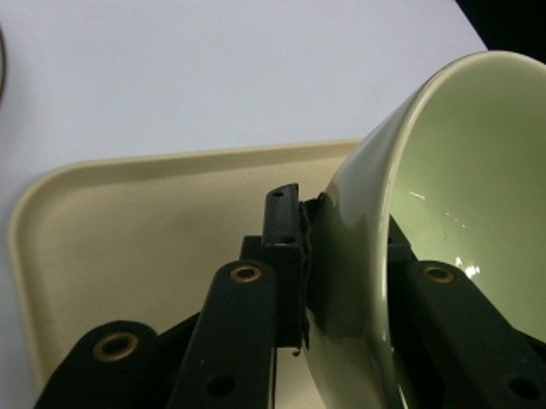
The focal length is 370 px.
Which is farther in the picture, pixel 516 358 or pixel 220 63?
pixel 220 63

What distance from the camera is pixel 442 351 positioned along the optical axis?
0.177 ft

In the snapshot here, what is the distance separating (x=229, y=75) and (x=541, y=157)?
0.620ft

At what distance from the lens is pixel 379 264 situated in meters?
0.069

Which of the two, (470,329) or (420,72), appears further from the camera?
(420,72)

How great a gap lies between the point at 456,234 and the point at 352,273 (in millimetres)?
118

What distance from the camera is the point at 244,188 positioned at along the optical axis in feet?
0.703

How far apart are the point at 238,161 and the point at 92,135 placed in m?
0.075

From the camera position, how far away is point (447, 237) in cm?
17.2

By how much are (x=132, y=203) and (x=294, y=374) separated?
115mm

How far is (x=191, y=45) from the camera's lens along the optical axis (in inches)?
9.72

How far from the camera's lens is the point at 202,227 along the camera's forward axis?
19.1 centimetres

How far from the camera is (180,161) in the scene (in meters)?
0.190

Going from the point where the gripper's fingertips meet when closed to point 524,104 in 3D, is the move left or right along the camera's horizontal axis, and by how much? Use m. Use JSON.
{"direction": "right", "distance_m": 0.069}

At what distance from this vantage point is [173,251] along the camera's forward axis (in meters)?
0.178

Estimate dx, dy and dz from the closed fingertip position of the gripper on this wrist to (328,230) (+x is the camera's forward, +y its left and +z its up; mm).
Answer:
(-23, 0, -4)

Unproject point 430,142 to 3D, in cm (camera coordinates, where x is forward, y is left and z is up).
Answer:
(14.9, -6.4, 2.5)

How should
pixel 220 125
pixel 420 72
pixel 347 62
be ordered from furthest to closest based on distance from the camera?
pixel 420 72 → pixel 347 62 → pixel 220 125

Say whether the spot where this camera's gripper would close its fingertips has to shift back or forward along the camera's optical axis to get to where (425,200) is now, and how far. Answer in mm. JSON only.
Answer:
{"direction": "forward", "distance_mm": 59}

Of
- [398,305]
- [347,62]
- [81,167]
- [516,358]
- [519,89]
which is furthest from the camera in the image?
[347,62]

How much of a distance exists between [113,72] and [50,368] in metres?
0.152

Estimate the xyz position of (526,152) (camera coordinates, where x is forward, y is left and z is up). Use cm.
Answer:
(13.6, -9.6, 2.0)

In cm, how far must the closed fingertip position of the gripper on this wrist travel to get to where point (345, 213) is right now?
2.8

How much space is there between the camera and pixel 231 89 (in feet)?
0.812

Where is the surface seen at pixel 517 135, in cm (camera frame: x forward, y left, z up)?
(13.2, -9.0, 2.5)

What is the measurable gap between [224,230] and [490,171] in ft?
0.420

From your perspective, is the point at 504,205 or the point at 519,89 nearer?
the point at 519,89
